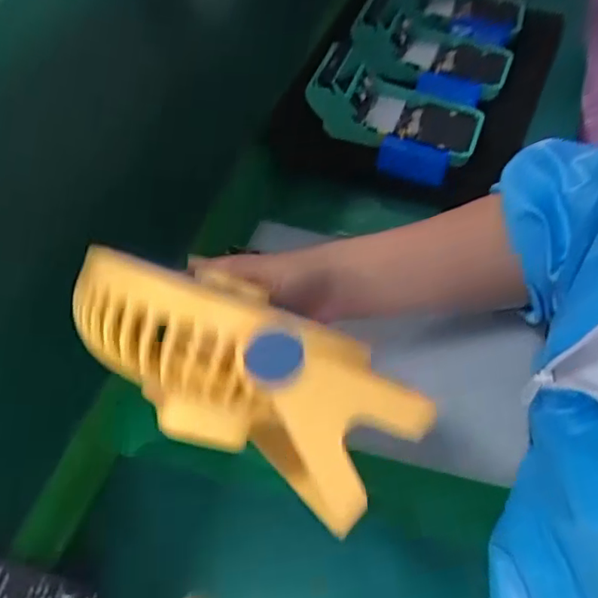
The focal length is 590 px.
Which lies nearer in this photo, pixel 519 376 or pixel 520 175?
pixel 520 175

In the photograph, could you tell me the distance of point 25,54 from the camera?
1250 millimetres

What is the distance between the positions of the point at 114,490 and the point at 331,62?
0.429m

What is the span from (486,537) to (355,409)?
198mm

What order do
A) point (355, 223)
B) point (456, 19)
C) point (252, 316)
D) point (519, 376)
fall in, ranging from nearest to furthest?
point (252, 316) → point (519, 376) → point (355, 223) → point (456, 19)

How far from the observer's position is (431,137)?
0.581m

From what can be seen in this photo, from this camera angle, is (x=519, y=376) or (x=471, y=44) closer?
(x=519, y=376)

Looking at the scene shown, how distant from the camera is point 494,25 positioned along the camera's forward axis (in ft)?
2.191

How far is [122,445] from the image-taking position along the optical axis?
1.453ft

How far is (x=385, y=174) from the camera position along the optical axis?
588mm

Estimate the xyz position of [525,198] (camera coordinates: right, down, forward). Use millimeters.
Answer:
(154, -68, 399)

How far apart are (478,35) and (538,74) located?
8.1 centimetres

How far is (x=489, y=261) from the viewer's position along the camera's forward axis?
42.2 cm

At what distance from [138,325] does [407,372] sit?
0.948ft

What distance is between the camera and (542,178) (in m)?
0.402

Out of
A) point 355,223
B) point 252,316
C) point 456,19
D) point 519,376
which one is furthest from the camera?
point 456,19

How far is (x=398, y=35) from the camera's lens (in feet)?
2.129

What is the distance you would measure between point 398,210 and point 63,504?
1.323 ft

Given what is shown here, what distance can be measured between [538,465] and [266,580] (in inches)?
9.08

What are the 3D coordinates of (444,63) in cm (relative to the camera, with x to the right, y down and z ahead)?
(15.9, -25.6, 63.8)

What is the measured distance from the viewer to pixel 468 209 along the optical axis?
0.439 meters

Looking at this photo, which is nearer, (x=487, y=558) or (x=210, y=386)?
(x=210, y=386)

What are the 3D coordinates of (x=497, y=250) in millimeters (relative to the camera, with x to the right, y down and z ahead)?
(141, -35, 418)
